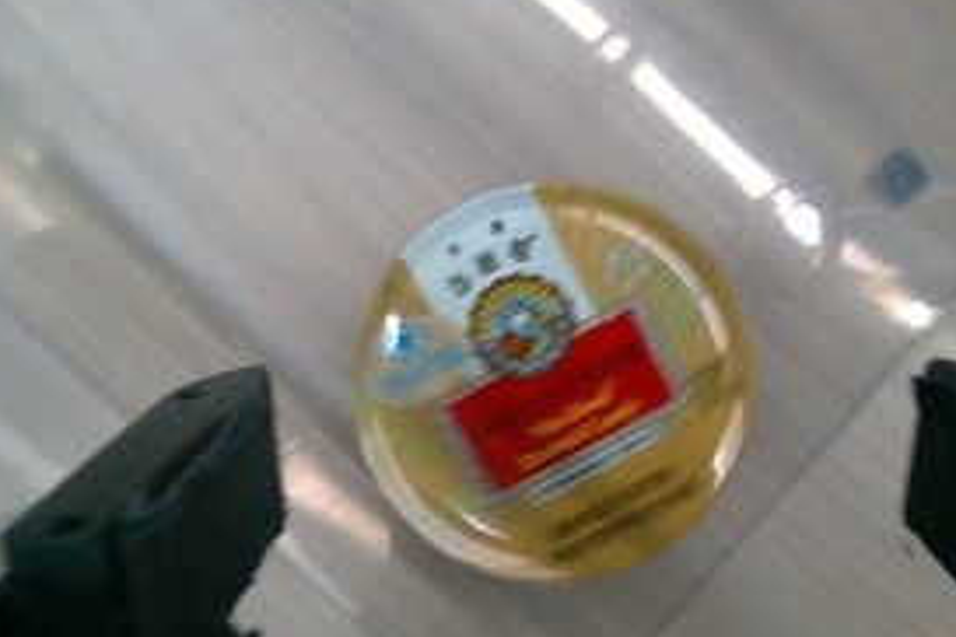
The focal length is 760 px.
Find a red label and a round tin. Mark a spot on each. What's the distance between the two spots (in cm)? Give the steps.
Red label: at (530, 421), depth ≈ 13.3 cm
Round tin: at (555, 383), depth ≈ 13.3 cm
Offset in the image plane ≈ 0.8 cm
Depth offset = 13.3 - 13.3 = 0.0 cm
Total distance = sqrt(offset in the image plane^2 + depth offset^2) = sqrt(0.8^2 + 0.0^2) = 0.8 cm
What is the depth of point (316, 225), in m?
0.156
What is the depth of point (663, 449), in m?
0.134
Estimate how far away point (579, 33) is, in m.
0.160
